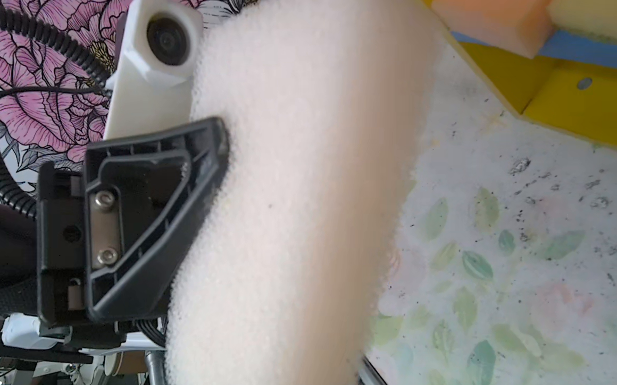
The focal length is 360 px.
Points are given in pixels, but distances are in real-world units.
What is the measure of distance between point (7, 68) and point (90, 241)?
502mm

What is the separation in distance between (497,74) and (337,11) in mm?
302

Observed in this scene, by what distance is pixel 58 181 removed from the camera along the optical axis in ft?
0.476

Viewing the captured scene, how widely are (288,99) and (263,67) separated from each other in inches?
0.49

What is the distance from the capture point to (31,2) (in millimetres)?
461

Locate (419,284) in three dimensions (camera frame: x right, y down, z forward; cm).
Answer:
(11.9, 9.7, 39.7)

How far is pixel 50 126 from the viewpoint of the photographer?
1.684 ft

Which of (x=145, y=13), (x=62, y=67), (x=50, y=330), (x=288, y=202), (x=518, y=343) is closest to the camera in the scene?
(x=288, y=202)

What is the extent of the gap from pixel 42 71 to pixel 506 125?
22.97 inches

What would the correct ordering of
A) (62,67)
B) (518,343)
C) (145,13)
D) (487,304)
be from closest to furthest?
(145,13) → (518,343) → (487,304) → (62,67)

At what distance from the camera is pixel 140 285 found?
112 millimetres

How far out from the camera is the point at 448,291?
372mm

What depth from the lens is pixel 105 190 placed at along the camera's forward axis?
13.0 cm

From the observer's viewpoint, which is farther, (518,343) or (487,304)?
(487,304)

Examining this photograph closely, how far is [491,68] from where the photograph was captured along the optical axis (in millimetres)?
334

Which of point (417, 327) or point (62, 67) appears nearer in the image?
point (417, 327)

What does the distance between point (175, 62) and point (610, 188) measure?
0.335 metres

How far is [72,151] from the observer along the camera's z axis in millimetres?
539

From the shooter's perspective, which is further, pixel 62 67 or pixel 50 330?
pixel 62 67

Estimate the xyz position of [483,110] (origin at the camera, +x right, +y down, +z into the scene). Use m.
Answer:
(0.182, -0.077, 0.418)

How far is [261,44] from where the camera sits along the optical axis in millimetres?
95

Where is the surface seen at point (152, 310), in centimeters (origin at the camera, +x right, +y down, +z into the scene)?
(-5.9, 4.2, 12.4)
